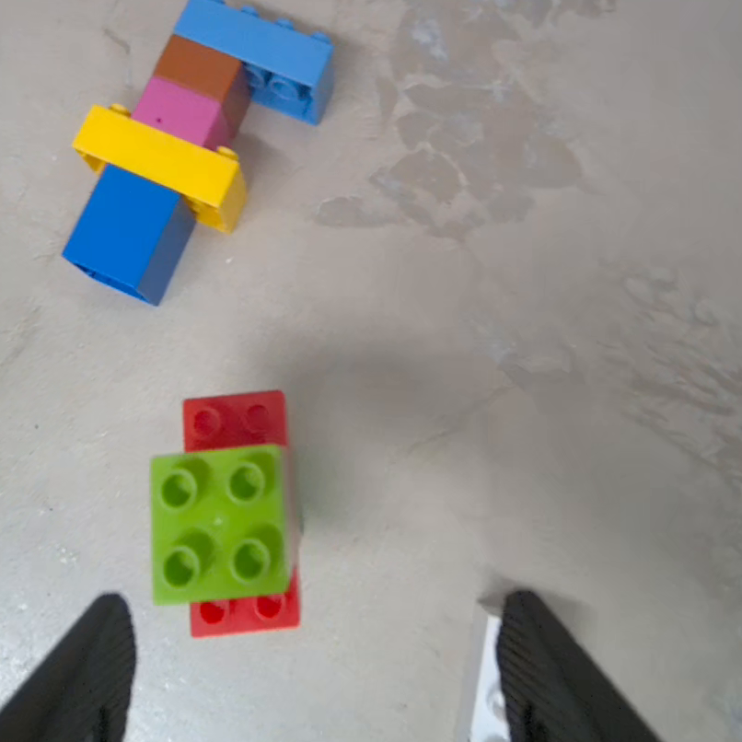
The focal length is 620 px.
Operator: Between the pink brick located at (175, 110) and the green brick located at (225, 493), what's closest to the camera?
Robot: the green brick
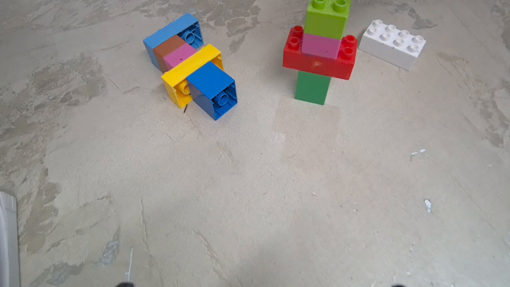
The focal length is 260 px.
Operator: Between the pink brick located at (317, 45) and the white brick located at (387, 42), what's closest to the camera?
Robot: the pink brick
